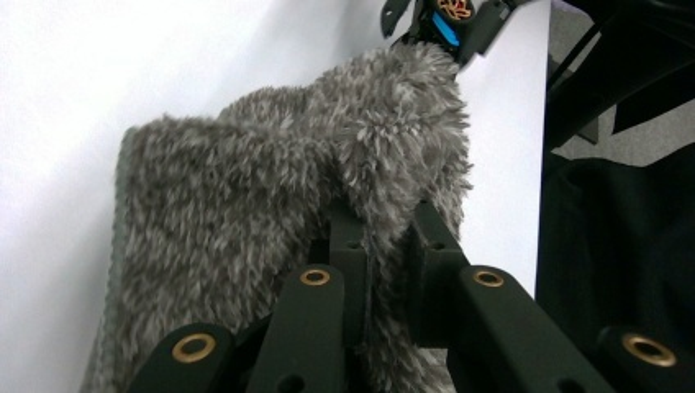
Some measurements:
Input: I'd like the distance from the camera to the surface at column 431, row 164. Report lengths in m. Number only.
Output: 0.093
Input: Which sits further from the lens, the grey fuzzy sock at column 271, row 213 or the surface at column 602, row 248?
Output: surface at column 602, row 248
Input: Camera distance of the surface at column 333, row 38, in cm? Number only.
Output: 21.5
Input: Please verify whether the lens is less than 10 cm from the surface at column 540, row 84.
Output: No
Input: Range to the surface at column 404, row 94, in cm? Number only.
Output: 9.7
